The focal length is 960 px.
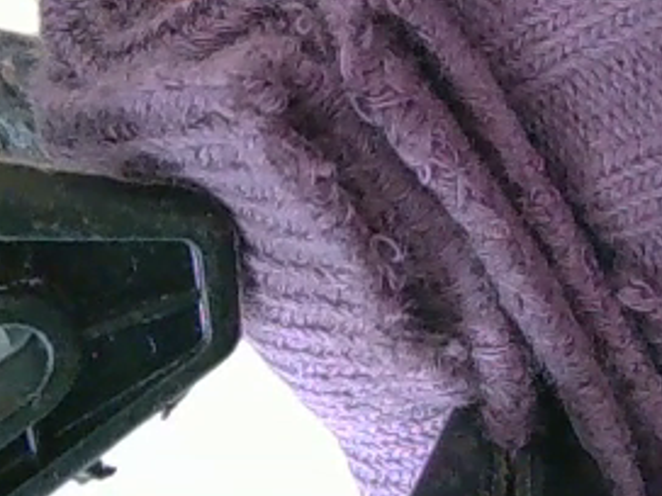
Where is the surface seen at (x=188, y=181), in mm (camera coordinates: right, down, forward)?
(-12, -6, 83)

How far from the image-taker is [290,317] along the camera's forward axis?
86 millimetres

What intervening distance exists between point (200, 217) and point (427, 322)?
0.067ft

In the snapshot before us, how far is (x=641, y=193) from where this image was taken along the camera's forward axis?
76mm

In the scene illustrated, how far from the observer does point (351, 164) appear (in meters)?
0.08

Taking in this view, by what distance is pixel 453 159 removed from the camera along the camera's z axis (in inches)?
3.02

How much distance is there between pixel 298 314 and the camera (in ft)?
0.28

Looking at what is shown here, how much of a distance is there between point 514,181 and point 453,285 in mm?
10

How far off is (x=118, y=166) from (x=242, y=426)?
0.09 m

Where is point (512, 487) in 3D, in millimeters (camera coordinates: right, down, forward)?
(14, 18, 75)

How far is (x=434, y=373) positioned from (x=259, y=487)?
103mm

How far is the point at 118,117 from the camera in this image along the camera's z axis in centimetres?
8.2

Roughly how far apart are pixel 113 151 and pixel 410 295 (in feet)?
0.09

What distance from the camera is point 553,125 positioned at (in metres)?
0.08

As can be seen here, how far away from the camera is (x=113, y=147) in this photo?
0.08 meters

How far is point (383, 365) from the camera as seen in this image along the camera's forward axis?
3.26 inches

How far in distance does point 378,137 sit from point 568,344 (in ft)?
0.07

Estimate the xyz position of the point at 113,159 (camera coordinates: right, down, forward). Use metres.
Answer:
(-0.018, -0.008, 0.085)
